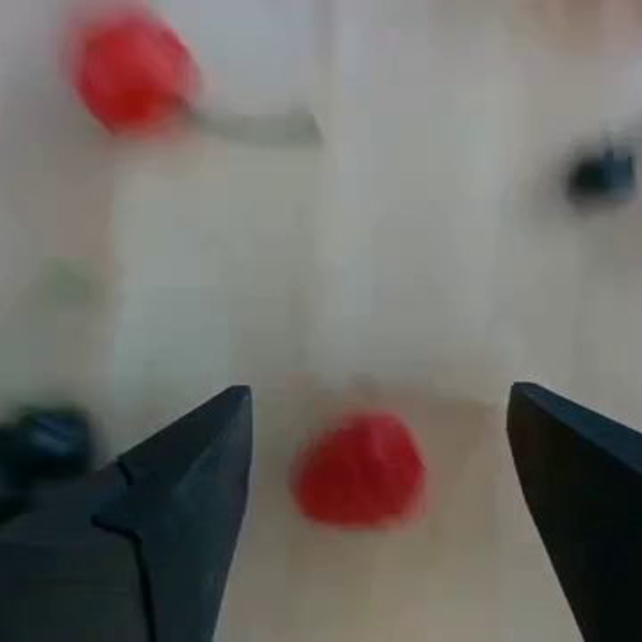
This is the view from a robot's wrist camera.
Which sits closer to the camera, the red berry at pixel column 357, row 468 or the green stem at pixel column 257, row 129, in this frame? The red berry
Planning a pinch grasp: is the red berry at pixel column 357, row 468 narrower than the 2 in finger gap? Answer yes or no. Yes
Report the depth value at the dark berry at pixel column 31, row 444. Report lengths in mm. 108 mm
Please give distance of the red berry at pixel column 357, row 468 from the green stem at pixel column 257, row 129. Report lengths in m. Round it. 0.08 m
